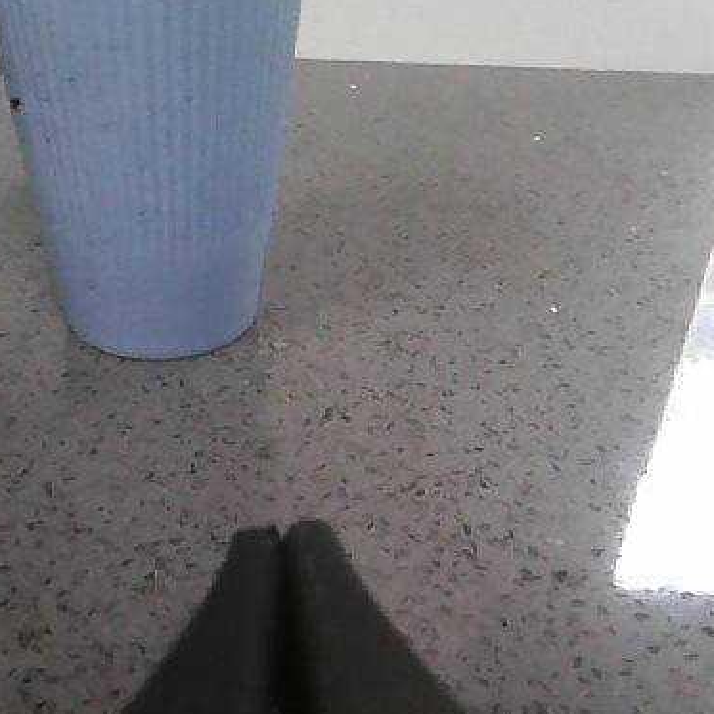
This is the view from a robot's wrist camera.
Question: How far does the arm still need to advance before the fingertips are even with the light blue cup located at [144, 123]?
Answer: 117 mm

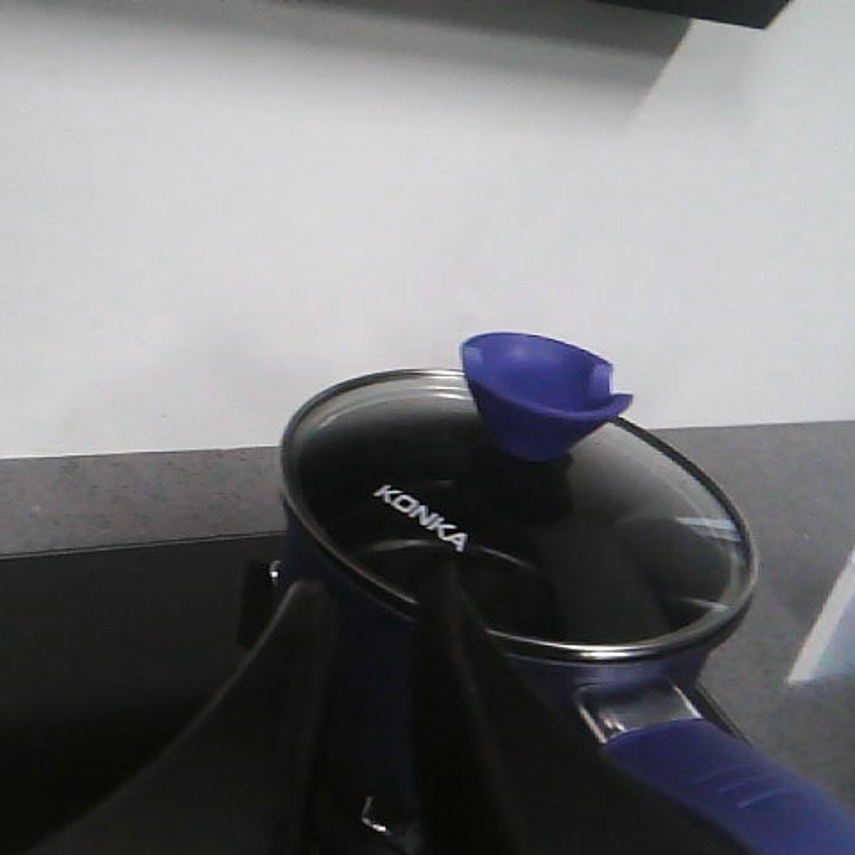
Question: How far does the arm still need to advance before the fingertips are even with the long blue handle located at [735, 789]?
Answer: 68 mm

